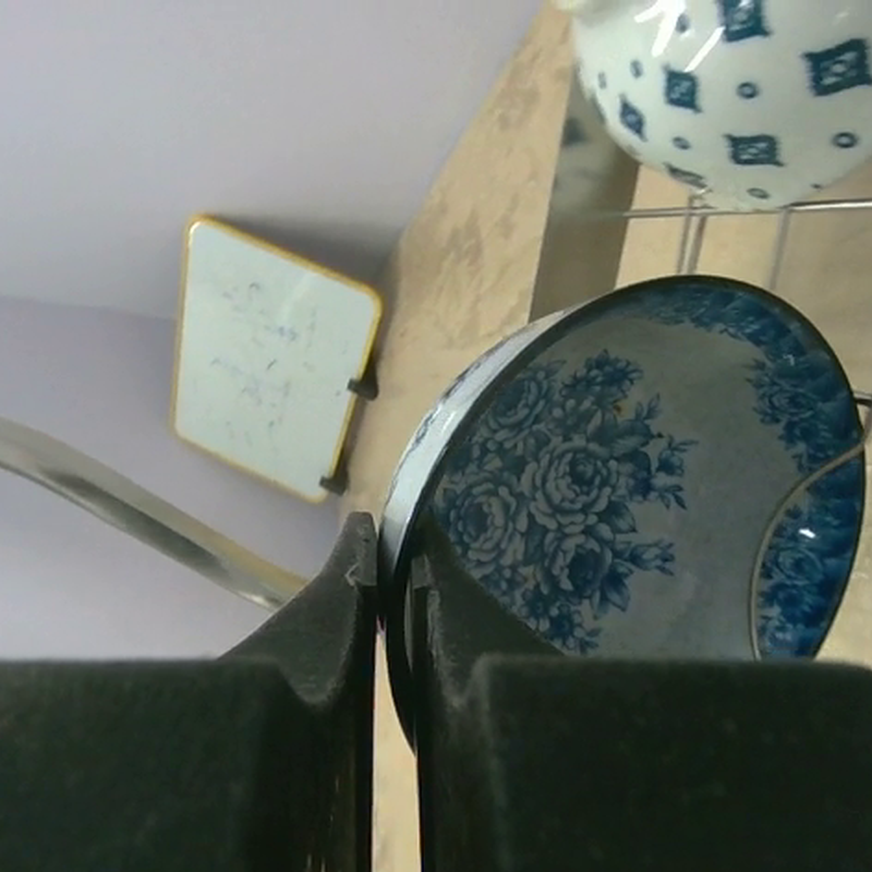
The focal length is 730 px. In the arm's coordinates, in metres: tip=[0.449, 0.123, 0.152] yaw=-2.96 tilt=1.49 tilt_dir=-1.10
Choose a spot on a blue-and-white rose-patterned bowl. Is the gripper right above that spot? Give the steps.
Blue-and-white rose-patterned bowl: pixel (610, 460)
Going straight down, the gripper lands at: (576, 543)
Error right in the image ≈ 0.008 m
Error up in the image ≈ 0.017 m
Image right, in the arm's axes = (cos(yaw), sin(yaw)) = (cos(-2.96), sin(-2.96)) = (-0.984, -0.181)
Image up, in the arm's axes = (-sin(yaw), cos(yaw)) = (0.181, -0.984)
Move = error right · image right + error up · image up = 0.008 · (-0.984, -0.181) + 0.017 · (0.181, -0.984) = (-0.005, -0.018) m
Target = tip + move = (0.449, 0.123) + (-0.005, -0.018) = (0.444, 0.105) m
Length of the move = √((-0.005)² + (-0.018)²) = 0.019 m
Lined up (within 0.02 m)? 0.019 < 0.02, so yes
